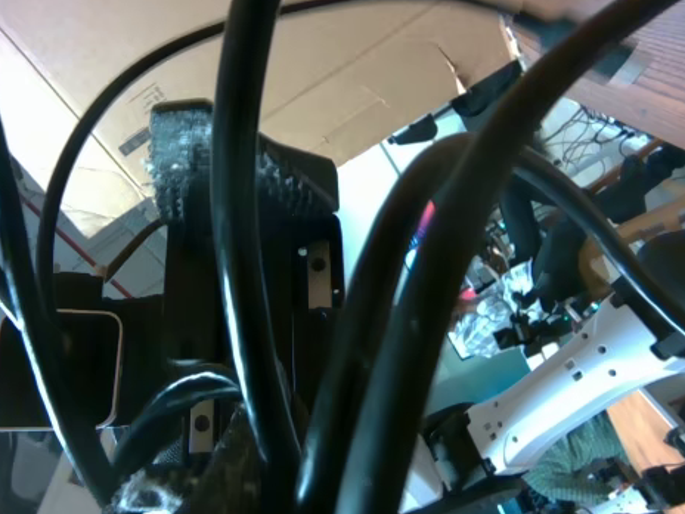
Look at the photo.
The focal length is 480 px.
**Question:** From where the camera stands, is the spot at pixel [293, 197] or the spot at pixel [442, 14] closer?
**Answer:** the spot at pixel [293, 197]

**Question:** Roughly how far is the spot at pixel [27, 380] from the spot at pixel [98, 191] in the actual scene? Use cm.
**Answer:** around 81.4 centimeters

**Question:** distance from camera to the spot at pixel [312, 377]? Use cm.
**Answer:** around 16.8 centimeters

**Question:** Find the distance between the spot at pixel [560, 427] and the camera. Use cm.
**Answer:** around 43.4 centimeters

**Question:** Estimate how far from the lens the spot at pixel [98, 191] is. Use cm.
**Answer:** around 87.4 centimeters

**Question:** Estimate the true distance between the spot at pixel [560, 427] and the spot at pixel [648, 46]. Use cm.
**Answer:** around 36.8 centimeters

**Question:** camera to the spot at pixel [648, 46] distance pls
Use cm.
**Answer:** around 47.8 centimeters

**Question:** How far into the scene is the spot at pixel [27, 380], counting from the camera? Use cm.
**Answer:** around 16.0 centimeters

